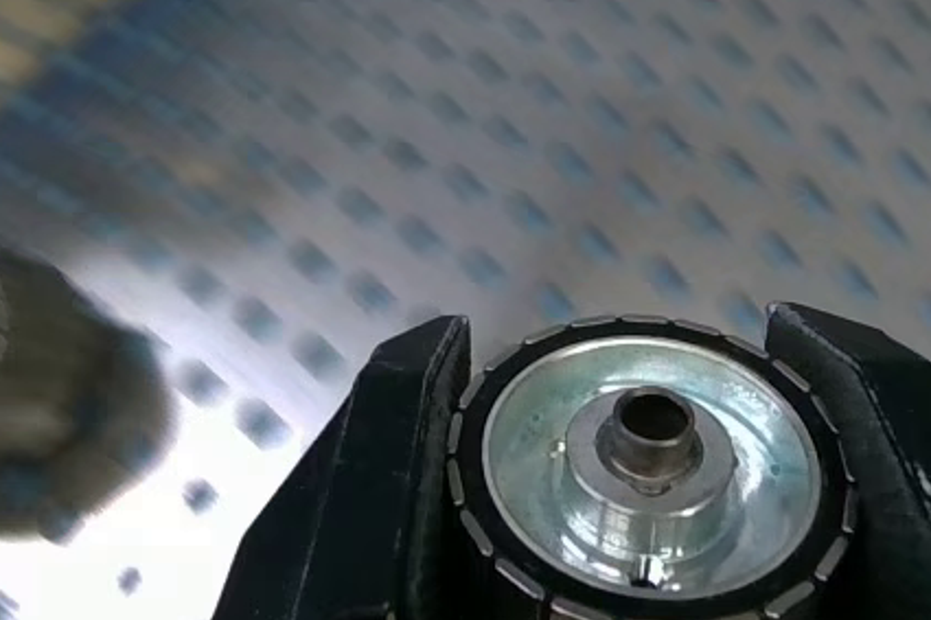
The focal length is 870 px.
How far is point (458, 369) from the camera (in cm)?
9.1
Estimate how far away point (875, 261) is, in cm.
16.1
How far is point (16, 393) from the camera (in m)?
0.137
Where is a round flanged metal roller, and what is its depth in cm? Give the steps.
Location: (651, 489)
Opposite edges: (463, 538), (848, 538)
Size in the image = 848 - 463 = 385 px
Physical size ≈ 3.2 cm
Distance = focal length × physical size / size in the image = 870 × 3.2 / 385 = 7.2 cm
